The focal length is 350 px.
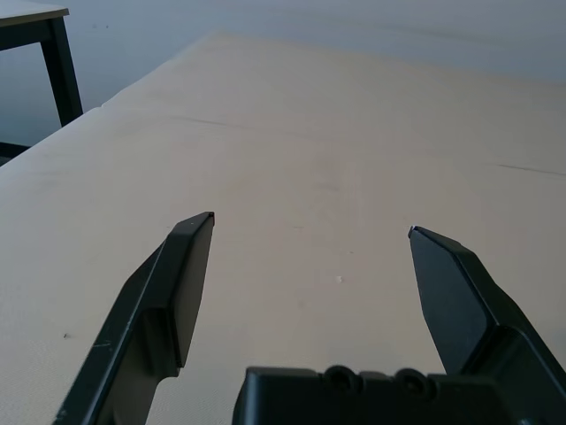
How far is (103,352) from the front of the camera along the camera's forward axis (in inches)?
2.66

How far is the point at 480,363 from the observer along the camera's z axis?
0.279 ft
